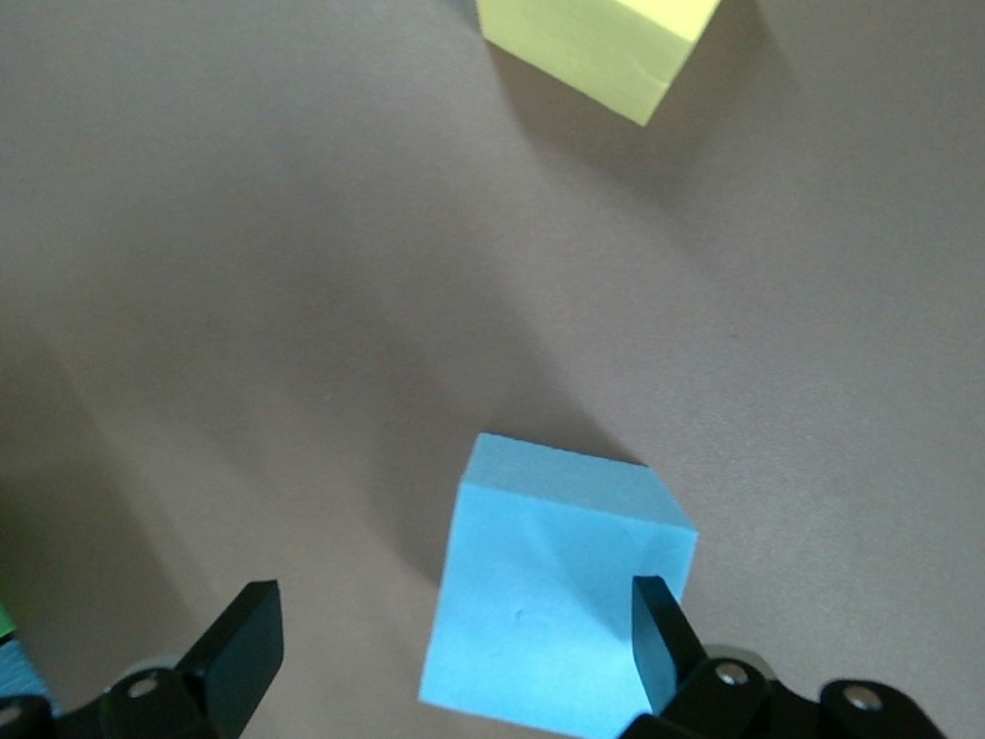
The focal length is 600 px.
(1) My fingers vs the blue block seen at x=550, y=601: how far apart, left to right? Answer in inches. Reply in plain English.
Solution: Should be 1 inch right.
